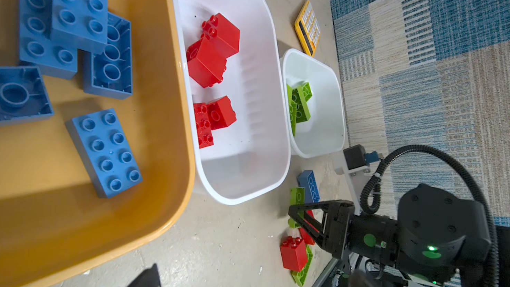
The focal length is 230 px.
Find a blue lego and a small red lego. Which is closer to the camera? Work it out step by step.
Blue lego: at (94, 129), depth ≈ 18.0 cm
Small red lego: at (220, 32), depth ≈ 28.7 cm
Compare the depths: 18.0 < 28.7
Closer: blue lego
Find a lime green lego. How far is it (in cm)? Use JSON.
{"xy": [299, 276], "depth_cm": 42.1}
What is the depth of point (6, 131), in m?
0.159
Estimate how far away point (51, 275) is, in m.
0.124
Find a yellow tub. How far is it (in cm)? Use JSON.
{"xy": [28, 228], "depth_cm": 16.2}
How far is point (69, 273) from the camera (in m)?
0.130
